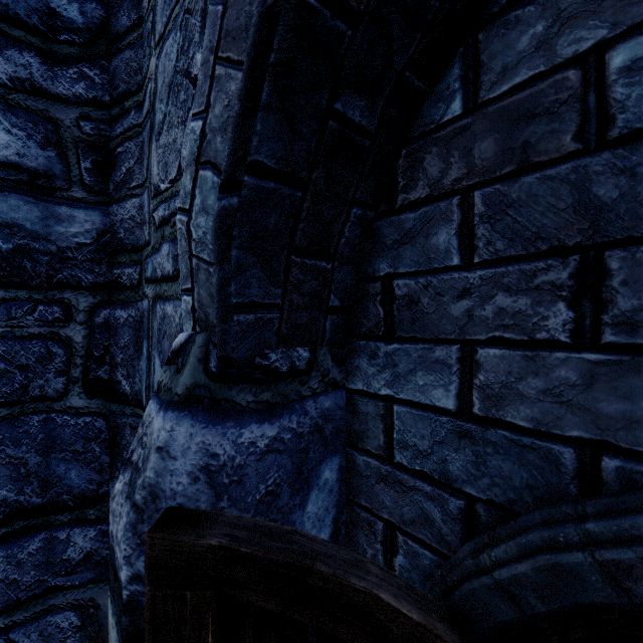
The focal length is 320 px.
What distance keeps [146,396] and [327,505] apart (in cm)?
117

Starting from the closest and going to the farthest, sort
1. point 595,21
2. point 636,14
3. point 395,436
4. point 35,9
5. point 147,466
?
point 636,14
point 595,21
point 147,466
point 395,436
point 35,9

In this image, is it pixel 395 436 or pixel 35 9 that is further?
pixel 35 9

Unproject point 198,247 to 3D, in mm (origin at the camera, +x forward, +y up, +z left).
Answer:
(849, 195, 325)

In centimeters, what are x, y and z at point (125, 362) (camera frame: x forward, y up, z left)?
(185, -23, 113)

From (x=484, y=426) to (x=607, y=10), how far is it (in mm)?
853

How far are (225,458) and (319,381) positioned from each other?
36cm

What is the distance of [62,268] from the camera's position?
1.85m

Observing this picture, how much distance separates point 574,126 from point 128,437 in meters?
2.27

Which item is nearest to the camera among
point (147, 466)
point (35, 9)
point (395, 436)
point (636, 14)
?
point (636, 14)

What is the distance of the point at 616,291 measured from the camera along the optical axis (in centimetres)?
59

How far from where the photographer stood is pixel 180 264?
993 mm

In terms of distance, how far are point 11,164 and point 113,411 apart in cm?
146

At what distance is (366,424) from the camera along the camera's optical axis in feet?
3.43

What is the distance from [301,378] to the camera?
1.00 m

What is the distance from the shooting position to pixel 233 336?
841 millimetres

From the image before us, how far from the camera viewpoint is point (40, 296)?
1812 mm

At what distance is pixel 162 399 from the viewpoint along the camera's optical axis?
895mm

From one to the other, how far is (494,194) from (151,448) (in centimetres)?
105

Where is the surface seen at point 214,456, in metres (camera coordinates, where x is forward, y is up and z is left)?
(0.83, -0.35, 0.28)

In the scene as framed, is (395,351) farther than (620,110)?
Yes

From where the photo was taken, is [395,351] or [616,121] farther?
[395,351]

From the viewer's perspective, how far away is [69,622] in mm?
1864
